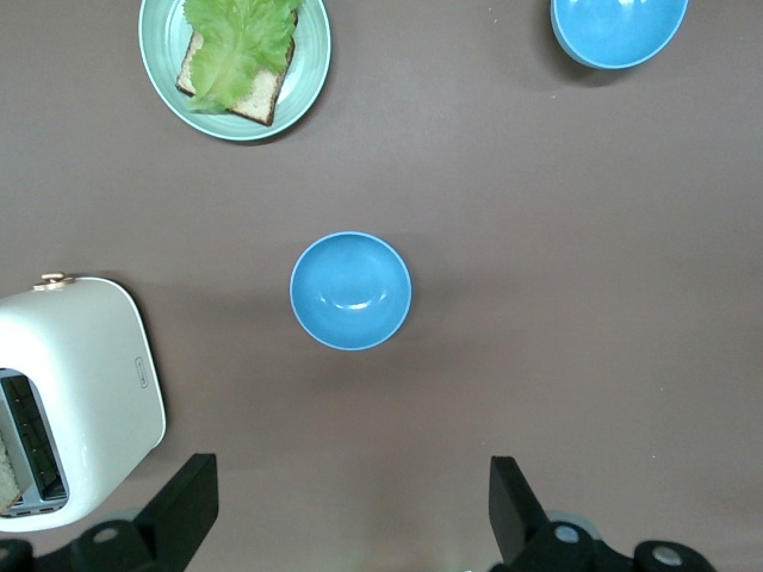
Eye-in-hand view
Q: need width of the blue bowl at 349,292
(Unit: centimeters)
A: About 13.6 cm across.
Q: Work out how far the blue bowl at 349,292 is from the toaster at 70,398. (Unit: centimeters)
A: That's roughly 29.7 cm.
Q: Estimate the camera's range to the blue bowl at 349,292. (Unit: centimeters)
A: The blue bowl at 349,292 sits about 55.3 cm away.
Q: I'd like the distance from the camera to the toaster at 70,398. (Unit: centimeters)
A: I'd estimate 42.3 cm.
